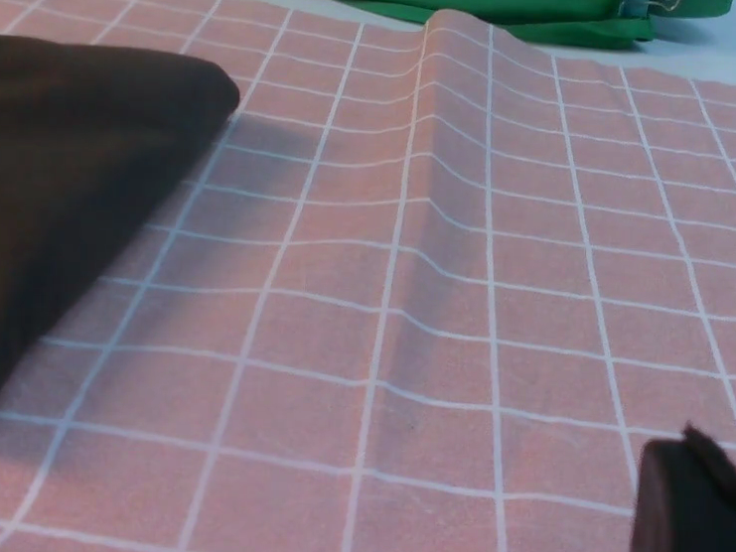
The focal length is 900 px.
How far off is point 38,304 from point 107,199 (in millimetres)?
63

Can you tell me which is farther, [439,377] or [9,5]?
[9,5]

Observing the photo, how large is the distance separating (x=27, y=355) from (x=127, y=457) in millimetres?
60

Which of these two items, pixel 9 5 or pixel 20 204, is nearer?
pixel 20 204

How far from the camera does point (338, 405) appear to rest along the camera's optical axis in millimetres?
323

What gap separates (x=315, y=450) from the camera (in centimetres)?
30.4

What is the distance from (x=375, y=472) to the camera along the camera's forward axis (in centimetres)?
30.0

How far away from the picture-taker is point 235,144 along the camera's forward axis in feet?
1.512

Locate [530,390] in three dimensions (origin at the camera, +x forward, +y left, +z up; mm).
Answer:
(341, -62, -44)

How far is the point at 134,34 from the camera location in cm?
54.7

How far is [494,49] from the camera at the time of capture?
603 millimetres

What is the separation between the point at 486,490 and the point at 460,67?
32.4 centimetres

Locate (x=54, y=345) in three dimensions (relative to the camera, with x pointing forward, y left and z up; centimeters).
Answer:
(33.1, 11.1, -2.5)

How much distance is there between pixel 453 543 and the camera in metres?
0.281

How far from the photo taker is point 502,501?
0.296 m

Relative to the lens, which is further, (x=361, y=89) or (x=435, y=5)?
(x=435, y=5)

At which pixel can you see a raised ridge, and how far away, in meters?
[465, 144], 0.489 meters

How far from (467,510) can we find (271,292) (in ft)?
0.412
